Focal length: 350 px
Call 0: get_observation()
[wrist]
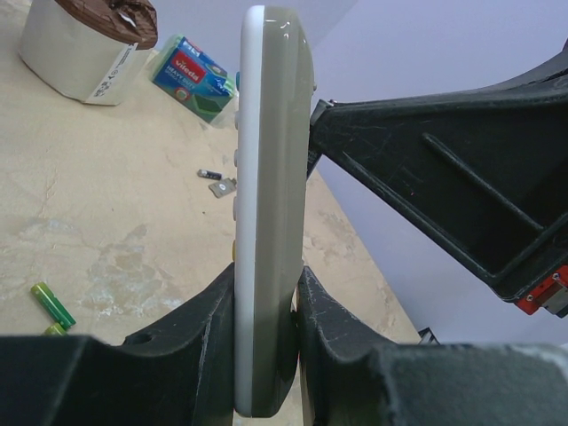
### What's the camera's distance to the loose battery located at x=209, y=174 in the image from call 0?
52.0 cm

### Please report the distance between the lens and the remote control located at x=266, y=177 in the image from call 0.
9.6 cm

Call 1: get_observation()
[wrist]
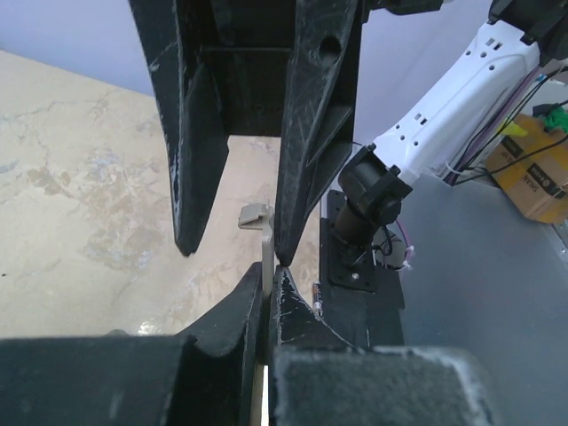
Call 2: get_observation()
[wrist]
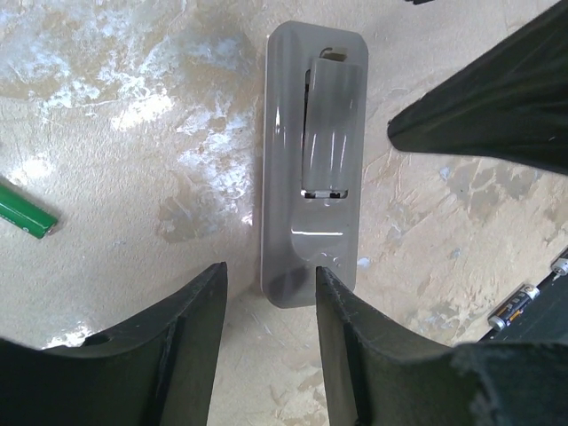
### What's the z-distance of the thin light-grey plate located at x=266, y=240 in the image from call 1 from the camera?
10.8 cm

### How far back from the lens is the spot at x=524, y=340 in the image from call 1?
50.3 cm

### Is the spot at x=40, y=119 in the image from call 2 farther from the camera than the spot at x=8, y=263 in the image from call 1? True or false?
false

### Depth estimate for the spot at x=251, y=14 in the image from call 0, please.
9.0 cm

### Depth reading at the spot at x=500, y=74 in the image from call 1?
37.0 cm

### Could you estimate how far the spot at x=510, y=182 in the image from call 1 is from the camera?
77.9 cm

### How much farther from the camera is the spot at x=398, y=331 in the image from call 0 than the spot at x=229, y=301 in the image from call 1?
58.3 cm

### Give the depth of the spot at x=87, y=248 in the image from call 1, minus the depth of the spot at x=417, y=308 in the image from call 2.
18.9 cm

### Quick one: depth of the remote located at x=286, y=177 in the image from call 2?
15.6 cm

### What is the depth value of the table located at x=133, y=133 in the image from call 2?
14.8 cm

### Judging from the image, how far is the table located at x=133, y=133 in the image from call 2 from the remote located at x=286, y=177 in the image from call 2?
6.9 cm

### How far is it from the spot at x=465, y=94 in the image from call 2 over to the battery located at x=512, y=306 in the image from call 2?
22.3 cm

